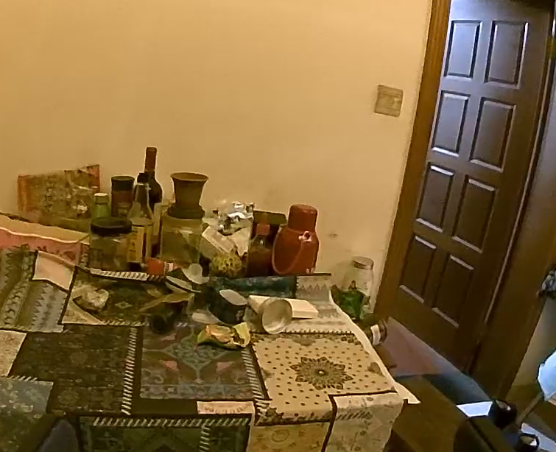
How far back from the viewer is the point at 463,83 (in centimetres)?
204.5

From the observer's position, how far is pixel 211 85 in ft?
3.796

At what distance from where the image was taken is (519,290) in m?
1.777

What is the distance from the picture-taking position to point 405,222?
142.6 cm

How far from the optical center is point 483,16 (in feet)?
6.169

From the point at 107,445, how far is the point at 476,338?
1881mm

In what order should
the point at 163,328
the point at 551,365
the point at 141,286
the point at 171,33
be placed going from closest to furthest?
the point at 163,328 < the point at 141,286 < the point at 171,33 < the point at 551,365

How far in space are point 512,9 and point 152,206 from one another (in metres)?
1.823

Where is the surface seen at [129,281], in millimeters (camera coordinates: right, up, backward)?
(-310, -111, -901)

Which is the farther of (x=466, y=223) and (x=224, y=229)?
(x=466, y=223)

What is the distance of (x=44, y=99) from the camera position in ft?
3.427

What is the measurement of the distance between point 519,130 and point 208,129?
54.65 inches

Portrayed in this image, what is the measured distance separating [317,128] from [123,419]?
953 mm

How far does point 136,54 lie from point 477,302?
1.790m

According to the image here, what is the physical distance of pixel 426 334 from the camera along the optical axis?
2.285 metres

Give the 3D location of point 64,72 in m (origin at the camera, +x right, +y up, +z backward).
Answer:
(-0.546, 0.418, -1.041)

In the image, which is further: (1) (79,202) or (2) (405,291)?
(2) (405,291)

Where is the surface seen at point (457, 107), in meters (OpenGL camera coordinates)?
(0.895, 0.615, -2.099)

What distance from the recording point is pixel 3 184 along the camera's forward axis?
1.072 meters

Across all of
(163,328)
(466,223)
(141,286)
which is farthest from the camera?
(466,223)

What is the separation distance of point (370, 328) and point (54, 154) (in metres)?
1.007

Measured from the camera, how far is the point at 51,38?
1.002m

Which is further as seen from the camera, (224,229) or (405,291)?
(405,291)
